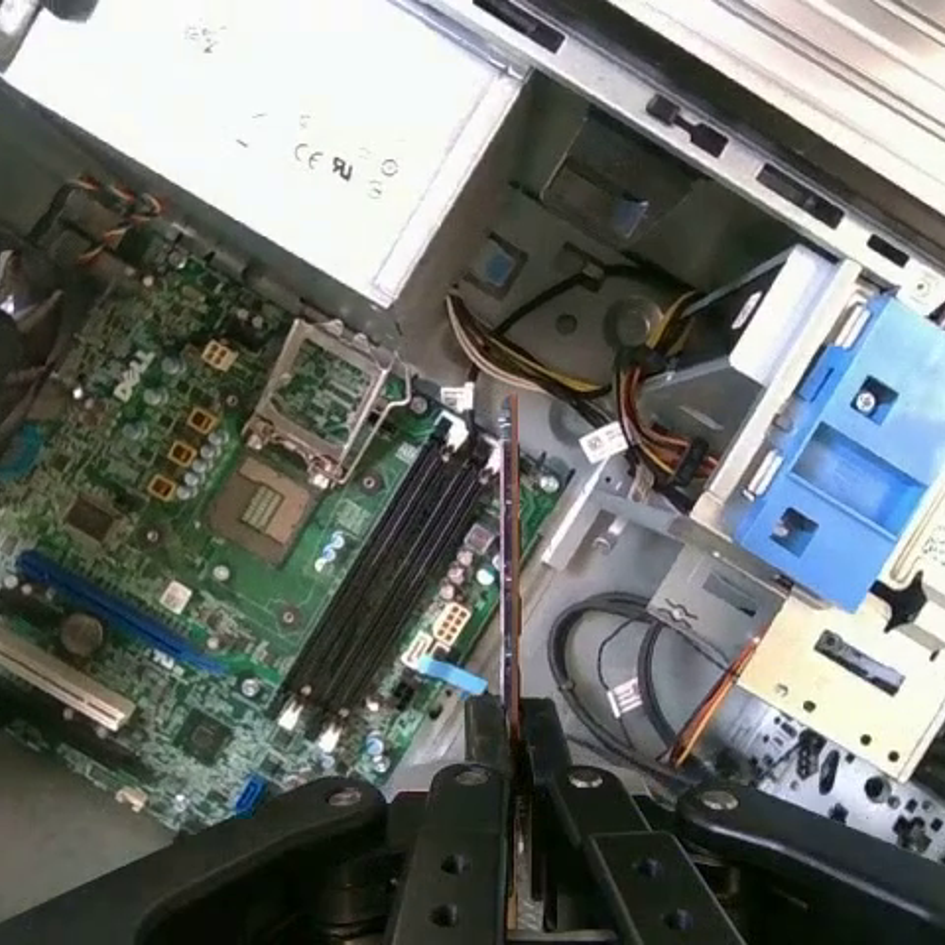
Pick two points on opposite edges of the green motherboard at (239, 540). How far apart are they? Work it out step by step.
Physical size: about 24.6 cm
Edges: (104, 786), (352, 338)
Size in the image = sqrt((352 - 104)^2 + (786 - 338)^2) = 512 px
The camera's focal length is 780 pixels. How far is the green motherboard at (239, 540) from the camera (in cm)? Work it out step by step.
Depth = focal length * physical size / size in the image = 780 * 24.6 / 512 = 37.5 cm
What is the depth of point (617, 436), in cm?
34.2
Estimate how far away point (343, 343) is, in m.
0.34
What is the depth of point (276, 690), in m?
0.37
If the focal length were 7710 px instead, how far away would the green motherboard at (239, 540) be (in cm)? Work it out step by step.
Depth = focal length * physical size / size in the image = 7710 * 24.6 / 512 = 370.4 cm
